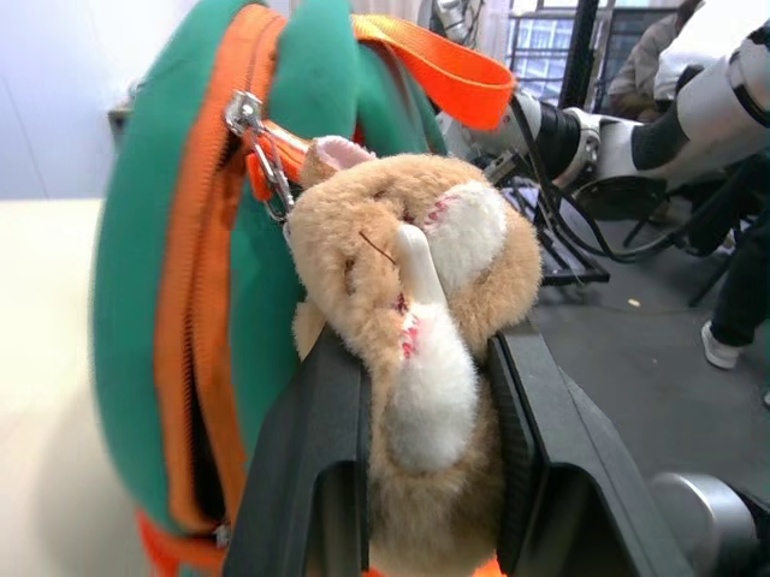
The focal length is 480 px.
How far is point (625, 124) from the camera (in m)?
0.37
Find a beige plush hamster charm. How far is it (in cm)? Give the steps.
Position in the image: (418, 261)
Edge pixels: (371, 510), (429, 157)
Size in pixels = √((429 - 371)² + (510 - 157)²) = 358 px
Actual size ≈ 6.0 cm
Distance = focal length × actual size / size in pixels = 480 × 6.0 / 358 = 8.0 cm
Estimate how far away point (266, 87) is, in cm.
11.9
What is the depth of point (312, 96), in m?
0.12
